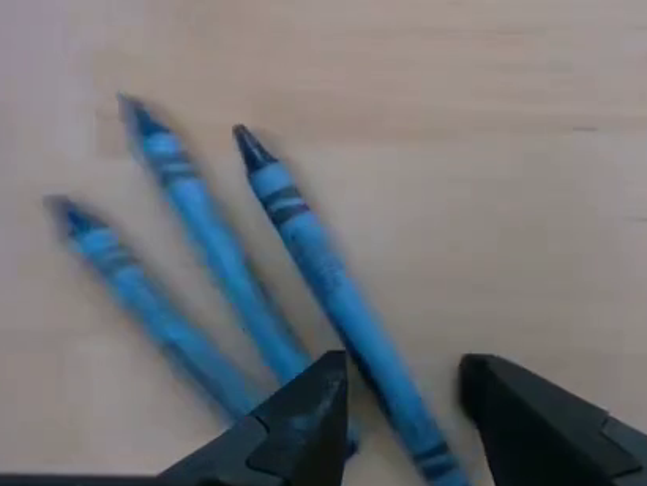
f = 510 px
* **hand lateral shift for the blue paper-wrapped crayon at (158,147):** left by 0.059 m
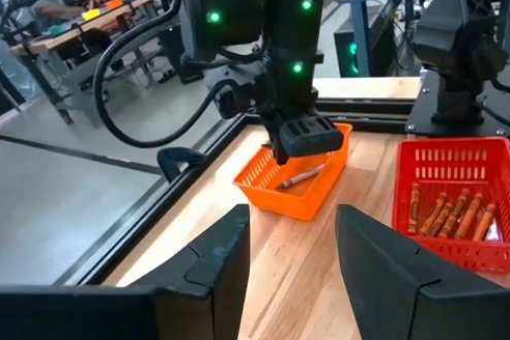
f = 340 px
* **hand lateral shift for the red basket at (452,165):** right by 0.211 m
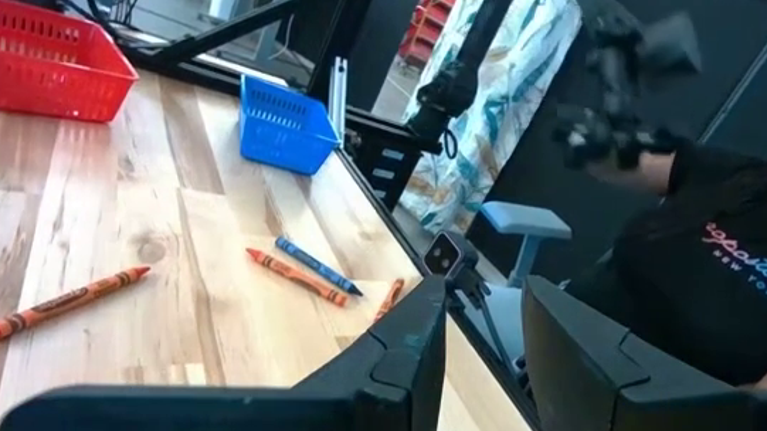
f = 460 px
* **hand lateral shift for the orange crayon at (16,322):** left by 0.238 m
